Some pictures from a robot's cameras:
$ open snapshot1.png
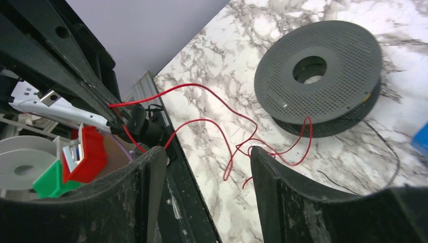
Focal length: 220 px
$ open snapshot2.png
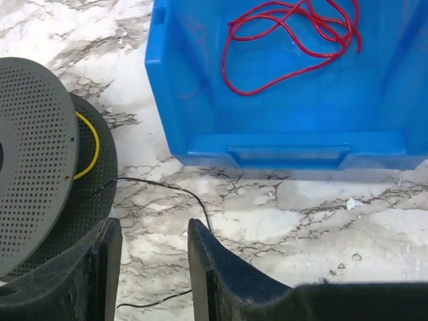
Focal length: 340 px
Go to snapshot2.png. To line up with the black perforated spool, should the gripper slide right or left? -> Left
